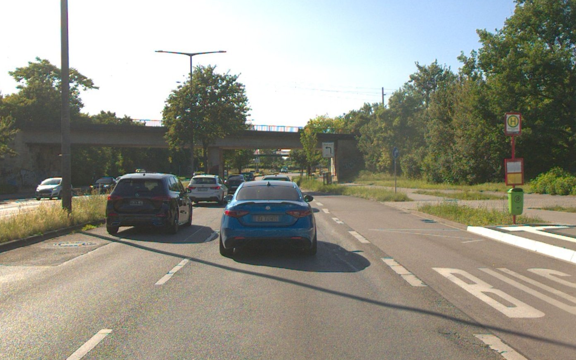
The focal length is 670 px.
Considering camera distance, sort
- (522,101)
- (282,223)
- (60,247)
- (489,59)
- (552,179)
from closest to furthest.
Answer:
(282,223) → (60,247) → (552,179) → (522,101) → (489,59)

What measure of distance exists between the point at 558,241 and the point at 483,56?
1199 inches

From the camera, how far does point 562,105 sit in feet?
141

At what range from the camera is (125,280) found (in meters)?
10.2

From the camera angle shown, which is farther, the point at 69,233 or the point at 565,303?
the point at 69,233

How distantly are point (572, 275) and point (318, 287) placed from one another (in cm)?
429

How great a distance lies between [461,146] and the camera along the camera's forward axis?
4508 cm

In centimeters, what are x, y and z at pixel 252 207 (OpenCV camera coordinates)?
(-63, 47, 1183)

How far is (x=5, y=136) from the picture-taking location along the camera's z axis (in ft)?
184

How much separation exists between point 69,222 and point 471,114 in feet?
109

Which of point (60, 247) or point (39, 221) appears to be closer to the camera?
point (60, 247)

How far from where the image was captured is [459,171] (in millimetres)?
47425

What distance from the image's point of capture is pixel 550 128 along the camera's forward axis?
3762 cm

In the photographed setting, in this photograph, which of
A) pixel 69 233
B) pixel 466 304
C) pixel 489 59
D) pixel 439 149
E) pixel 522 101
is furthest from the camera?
pixel 439 149

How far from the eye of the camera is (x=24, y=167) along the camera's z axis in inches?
2466

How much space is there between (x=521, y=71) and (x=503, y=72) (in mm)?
2042

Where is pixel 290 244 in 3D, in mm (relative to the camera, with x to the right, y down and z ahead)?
(52, 1078, 11780)

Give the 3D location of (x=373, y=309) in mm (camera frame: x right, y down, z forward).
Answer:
(1030, 1474, 8018)

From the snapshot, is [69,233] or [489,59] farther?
[489,59]

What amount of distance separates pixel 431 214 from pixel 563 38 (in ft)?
65.4

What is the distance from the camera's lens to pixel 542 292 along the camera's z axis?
30.0 feet

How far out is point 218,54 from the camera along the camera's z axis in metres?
61.0

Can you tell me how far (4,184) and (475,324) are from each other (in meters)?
60.5
